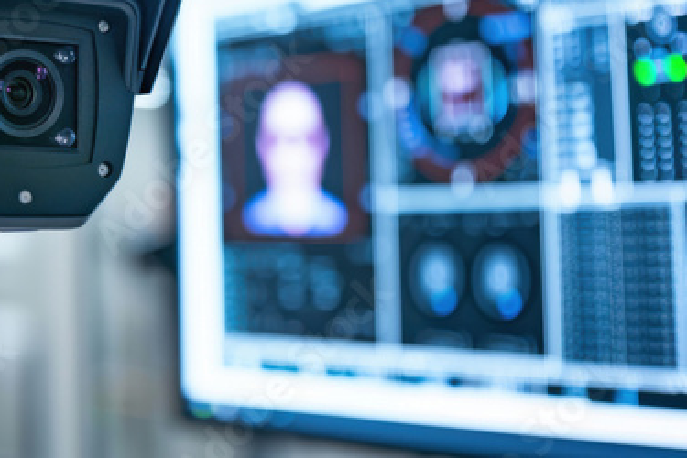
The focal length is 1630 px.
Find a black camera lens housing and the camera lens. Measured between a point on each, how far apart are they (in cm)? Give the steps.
Black camera lens housing: at (24, 92), depth ≈ 69.5 cm
Camera lens: at (24, 94), depth ≈ 69.5 cm
Difference across the image ≈ 0.1 cm
Depth difference = 69.5 - 69.5 = 0.0 cm
Total distance = √(difference across the image² + depth difference²) = √(0.1² + 0.0²) = 0.1 cm
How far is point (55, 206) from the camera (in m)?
0.700
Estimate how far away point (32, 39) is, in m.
0.694
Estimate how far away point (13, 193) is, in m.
0.684
